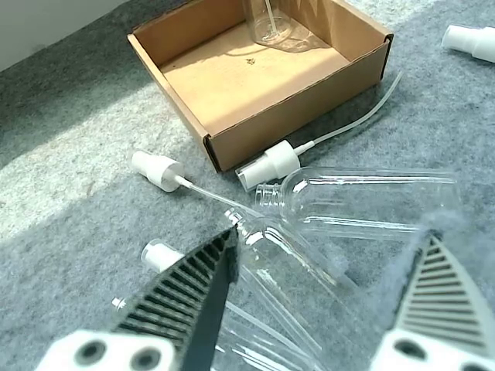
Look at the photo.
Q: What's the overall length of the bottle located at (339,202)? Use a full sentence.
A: The object referred to as the bottle located at (339,202) is roughly 5.0 in long.
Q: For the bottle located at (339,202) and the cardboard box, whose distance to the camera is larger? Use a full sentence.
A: Of the bottle located at (339,202) and the cardboard box, the one farther from the camera is the cardboard box.
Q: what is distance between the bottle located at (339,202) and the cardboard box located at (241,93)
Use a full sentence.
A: The distance separating the bottle located at (339,202) and the cardboard box located at (241,93) is roughly 5.1 in.
